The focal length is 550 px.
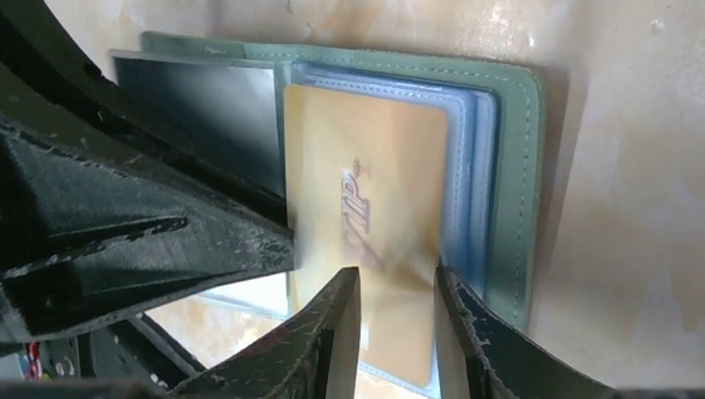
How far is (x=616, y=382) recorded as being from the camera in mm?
127

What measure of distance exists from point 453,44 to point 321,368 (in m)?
0.09

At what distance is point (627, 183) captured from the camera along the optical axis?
11.6cm

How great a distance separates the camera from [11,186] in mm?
160

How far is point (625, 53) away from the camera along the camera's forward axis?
0.11 meters

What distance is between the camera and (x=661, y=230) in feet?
0.37

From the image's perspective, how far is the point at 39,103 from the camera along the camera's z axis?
0.15 meters

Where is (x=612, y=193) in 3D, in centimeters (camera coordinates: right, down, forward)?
(6.0, -0.1, 11.9)

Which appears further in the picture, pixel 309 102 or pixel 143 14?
pixel 143 14

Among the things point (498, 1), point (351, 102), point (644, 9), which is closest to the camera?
point (644, 9)

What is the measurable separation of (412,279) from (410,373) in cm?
3.2

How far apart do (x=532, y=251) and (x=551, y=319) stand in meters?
0.02

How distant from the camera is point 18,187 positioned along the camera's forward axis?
0.527 ft

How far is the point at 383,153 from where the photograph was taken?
14.7cm

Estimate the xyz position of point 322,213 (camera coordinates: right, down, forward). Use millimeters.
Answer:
(-9, 4, 167)

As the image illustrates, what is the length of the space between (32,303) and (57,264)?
13 millimetres

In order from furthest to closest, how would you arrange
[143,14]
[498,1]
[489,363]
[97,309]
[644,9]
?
1. [143,14]
2. [97,309]
3. [498,1]
4. [644,9]
5. [489,363]

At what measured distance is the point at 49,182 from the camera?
15.9 centimetres

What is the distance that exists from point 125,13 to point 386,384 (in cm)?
20.0

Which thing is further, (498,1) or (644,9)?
(498,1)

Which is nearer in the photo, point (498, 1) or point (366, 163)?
point (498, 1)

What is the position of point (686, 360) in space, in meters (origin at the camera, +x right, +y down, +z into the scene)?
(0.075, 0.037, 0.114)

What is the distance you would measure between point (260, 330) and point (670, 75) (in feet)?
0.61
